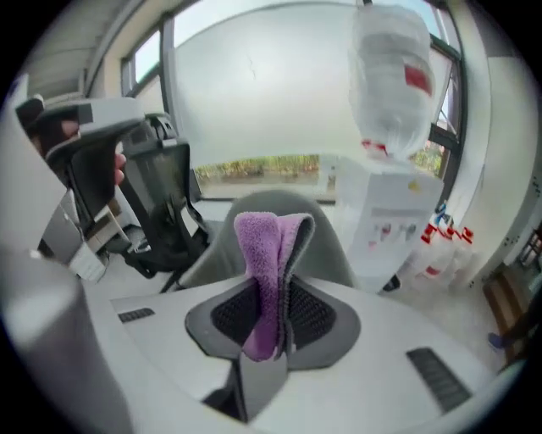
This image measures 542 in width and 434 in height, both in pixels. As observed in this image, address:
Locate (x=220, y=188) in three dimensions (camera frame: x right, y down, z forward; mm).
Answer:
(-573, -267, 1265)

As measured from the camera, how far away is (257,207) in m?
0.316

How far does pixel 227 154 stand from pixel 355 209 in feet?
3.445

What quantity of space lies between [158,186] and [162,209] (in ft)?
0.396

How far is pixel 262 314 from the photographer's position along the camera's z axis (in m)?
0.092

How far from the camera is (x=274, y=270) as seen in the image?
94 millimetres

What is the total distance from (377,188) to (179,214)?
2.691ft

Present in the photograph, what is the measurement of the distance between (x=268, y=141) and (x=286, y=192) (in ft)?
2.546

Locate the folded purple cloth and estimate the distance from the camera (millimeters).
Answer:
(264, 254), 93 millimeters

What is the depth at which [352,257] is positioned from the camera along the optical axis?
40.2 cm

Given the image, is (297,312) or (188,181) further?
(188,181)

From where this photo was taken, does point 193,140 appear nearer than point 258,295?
No

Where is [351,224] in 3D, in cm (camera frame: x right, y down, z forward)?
(25.1, 3.4, 38.5)

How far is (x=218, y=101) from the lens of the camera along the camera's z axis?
2.465ft

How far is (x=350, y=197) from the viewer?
0.392 meters

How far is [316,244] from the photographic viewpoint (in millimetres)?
284

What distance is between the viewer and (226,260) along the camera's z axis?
36.2 centimetres
